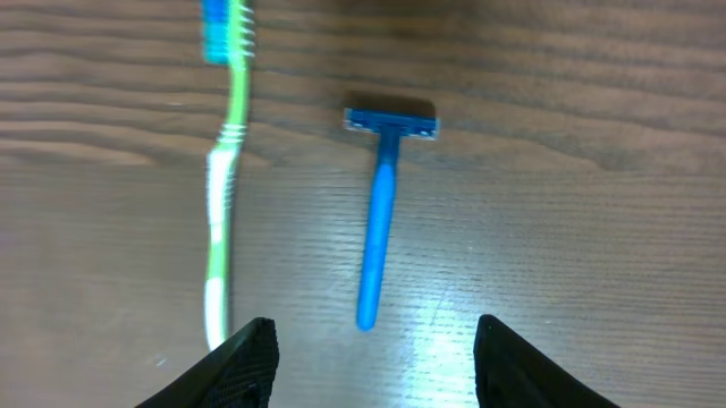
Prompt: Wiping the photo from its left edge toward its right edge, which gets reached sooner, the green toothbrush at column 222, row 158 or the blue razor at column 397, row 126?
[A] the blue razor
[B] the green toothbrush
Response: [B]

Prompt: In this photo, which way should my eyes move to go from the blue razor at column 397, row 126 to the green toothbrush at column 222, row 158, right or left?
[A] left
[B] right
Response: [A]

